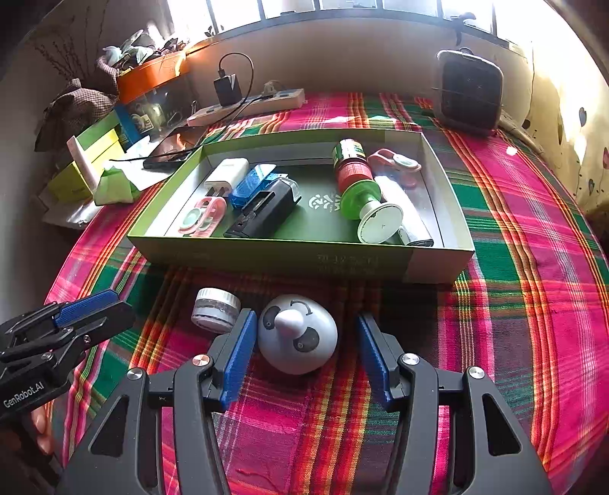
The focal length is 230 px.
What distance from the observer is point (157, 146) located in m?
0.299

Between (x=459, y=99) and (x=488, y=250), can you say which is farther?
(x=459, y=99)

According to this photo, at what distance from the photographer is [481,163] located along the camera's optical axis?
0.682 ft

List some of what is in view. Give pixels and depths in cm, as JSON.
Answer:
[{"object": "white panda-faced dome", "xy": [299, 337], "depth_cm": 10.3}, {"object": "blue case", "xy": [253, 185], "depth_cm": 19.2}, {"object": "black block", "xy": [267, 213], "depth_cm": 16.0}, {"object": "small black heater", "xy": [470, 93], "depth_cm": 21.3}, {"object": "green-and-red bottle", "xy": [354, 171], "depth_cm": 16.1}, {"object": "white charger", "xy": [227, 177], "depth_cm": 20.0}]

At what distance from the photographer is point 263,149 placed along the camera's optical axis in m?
0.230

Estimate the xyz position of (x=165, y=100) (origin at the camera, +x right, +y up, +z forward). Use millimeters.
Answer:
(-362, 406, 434)

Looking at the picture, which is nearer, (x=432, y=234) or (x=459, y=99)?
(x=432, y=234)

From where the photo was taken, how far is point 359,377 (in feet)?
0.349

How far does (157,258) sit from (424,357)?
20.1cm

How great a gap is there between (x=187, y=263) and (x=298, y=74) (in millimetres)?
525

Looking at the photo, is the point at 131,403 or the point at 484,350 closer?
the point at 131,403

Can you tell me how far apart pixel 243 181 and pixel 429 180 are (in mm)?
164

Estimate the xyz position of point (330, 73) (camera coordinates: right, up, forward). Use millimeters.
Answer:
(64, 421, 420)

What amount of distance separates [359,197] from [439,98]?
28.2 centimetres

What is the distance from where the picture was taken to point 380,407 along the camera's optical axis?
0.309 feet

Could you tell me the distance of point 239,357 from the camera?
8.6 centimetres

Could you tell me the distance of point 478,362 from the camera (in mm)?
95

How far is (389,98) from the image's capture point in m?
0.380
